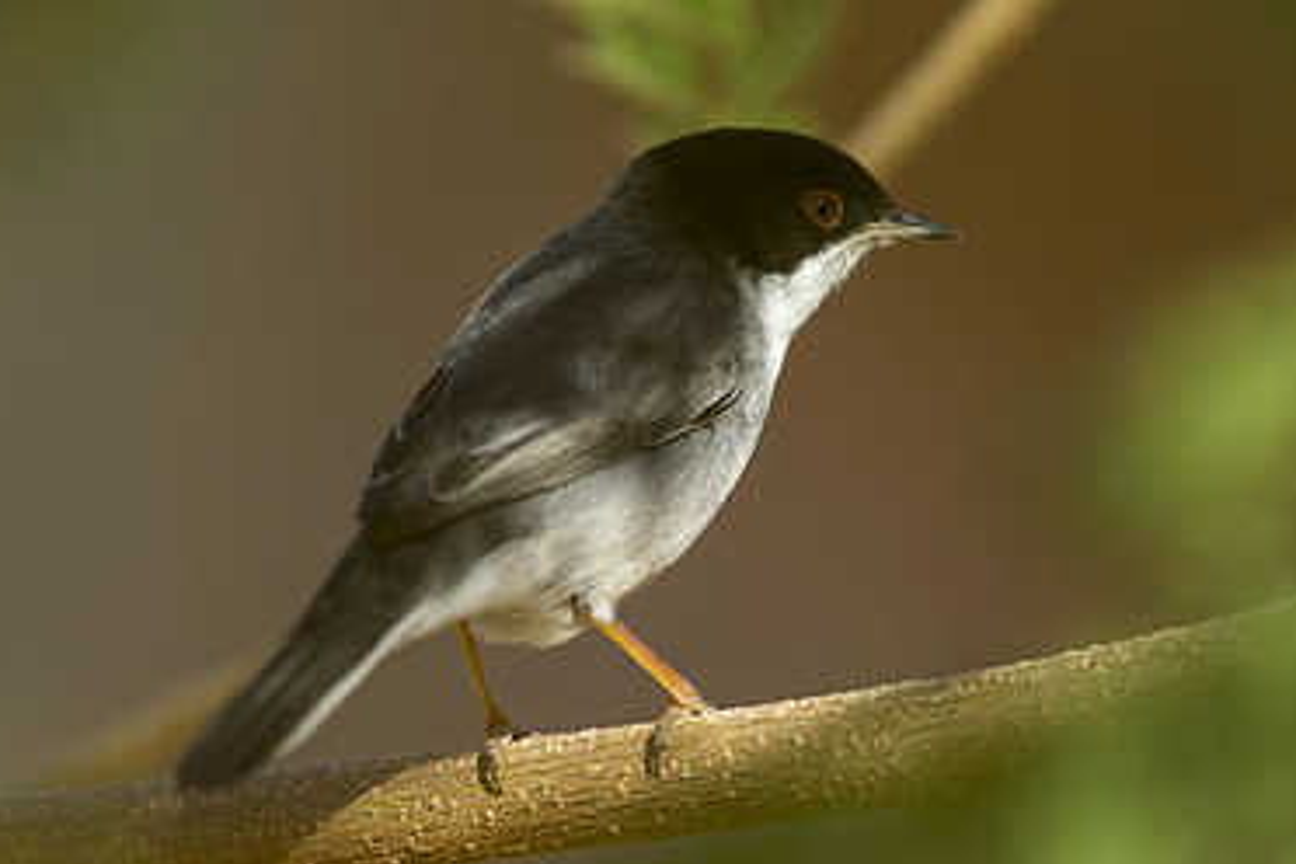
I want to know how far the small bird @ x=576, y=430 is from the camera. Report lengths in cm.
41.1

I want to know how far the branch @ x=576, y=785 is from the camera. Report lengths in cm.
38.4

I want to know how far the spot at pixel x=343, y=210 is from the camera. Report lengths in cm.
42.6

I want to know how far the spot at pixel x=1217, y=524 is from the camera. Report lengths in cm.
36.7

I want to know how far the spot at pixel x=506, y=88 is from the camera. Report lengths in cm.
43.1

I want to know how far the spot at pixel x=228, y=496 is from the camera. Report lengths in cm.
40.8

